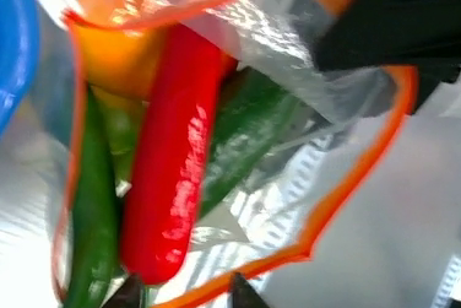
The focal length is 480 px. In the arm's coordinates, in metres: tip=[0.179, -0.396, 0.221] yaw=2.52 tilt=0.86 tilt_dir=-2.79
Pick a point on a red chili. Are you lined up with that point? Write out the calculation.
Red chili: pixel (163, 196)
Where the gripper would land if lowered vertically: (105, 236)
Offset right in the image ~ 0.021 m
Offset up in the image ~ 0.016 m
Image right, in the arm's axes = (cos(yaw), sin(yaw)) = (cos(2.52), sin(2.52)) = (-0.813, 0.582)
Image up, in the arm's axes = (-sin(yaw), cos(yaw)) = (-0.582, -0.813)
Move = offset right * image right + offset up * image up = 0.021 * (-0.813, 0.582) + 0.016 * (-0.582, -0.813) = (-0.026, -0.001) m
Target = tip + move = (0.179, -0.396) + (-0.026, -0.001) = (0.153, -0.397) m
Length of the move = sqrt((-0.026)**2 + (-0.001)**2) = 0.026 m
Lined up (within 0.02 m)? 0.026 >= 0.02, so no
